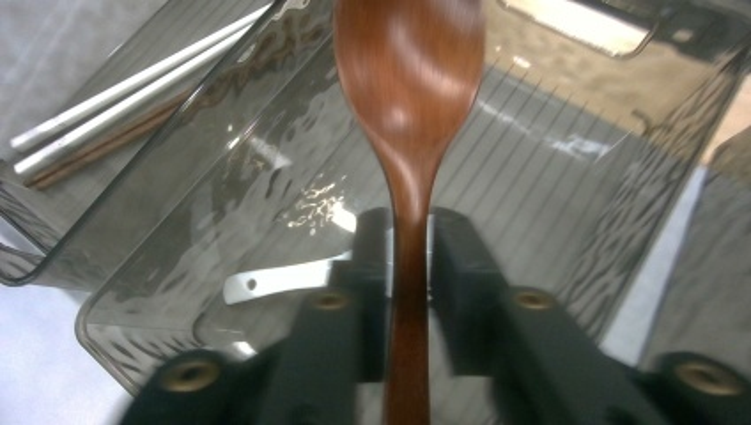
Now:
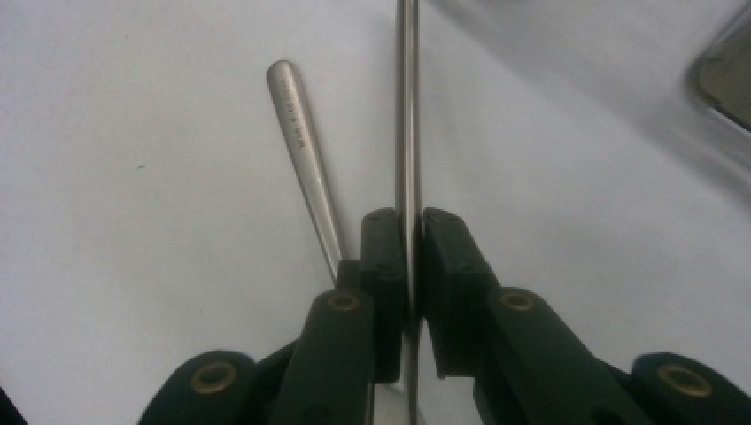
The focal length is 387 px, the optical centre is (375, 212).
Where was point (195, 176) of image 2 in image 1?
out of view
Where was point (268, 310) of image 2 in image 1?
out of view
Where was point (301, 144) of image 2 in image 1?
out of view
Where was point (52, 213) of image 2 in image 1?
out of view
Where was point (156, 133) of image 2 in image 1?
out of view
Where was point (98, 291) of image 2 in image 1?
out of view
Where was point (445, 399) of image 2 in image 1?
out of view
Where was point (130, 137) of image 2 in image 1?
out of view
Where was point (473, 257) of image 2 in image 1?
on the gripper
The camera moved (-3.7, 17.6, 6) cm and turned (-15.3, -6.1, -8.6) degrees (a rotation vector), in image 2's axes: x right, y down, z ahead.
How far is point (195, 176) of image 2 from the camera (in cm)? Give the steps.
In image 1: out of view, so can't triangulate
Estimated depth ≈ 15.8 cm
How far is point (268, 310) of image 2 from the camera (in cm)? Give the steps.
In image 1: out of view, so can't triangulate
Estimated depth ≈ 14.9 cm
